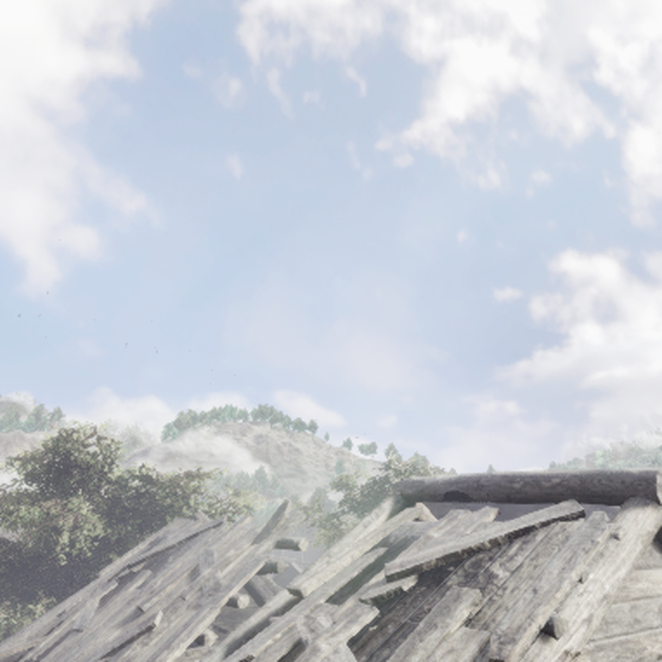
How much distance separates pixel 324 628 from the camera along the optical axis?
6515 mm

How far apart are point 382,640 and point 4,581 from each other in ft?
67.6

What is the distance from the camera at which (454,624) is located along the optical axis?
17.7 ft

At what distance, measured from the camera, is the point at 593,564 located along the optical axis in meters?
5.58

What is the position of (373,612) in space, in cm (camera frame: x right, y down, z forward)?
(54, 314, 631)

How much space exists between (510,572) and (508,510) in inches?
717

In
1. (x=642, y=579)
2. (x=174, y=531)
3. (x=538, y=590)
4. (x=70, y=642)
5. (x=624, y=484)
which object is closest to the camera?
(x=538, y=590)

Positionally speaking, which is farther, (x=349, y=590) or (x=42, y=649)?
(x=42, y=649)

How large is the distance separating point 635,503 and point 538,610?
2128mm

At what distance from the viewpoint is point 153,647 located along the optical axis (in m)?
10.4

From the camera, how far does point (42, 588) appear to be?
2133 cm

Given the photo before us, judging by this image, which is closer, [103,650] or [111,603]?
[103,650]

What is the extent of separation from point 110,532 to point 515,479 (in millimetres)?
17946

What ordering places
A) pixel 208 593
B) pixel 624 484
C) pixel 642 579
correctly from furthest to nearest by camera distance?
pixel 208 593 → pixel 624 484 → pixel 642 579

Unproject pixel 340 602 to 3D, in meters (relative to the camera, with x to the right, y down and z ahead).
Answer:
(0.20, 3.39, 7.12)

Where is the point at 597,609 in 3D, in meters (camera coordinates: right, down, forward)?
(2.59, 2.70, 5.19)

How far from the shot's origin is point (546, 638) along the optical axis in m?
4.92

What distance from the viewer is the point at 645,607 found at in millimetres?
5954

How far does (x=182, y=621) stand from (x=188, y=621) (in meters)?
0.27

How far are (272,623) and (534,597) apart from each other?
3502 millimetres

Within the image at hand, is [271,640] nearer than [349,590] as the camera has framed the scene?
Yes

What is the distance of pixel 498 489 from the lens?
8245 mm

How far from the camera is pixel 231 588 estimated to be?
10.7 m
